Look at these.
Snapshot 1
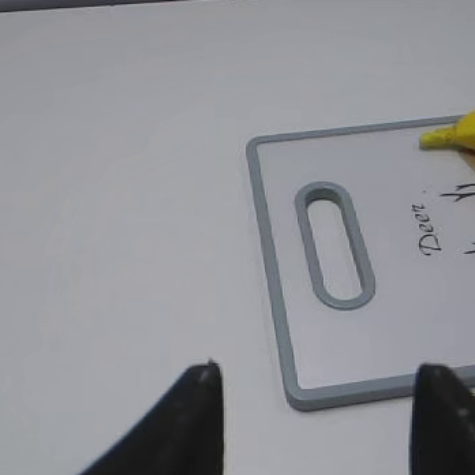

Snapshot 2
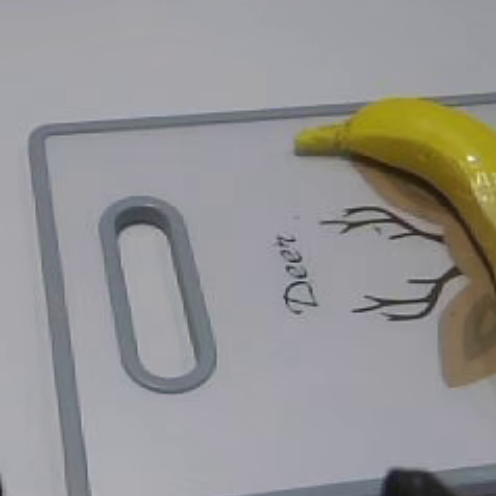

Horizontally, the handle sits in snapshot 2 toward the left.
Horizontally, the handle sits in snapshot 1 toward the right.
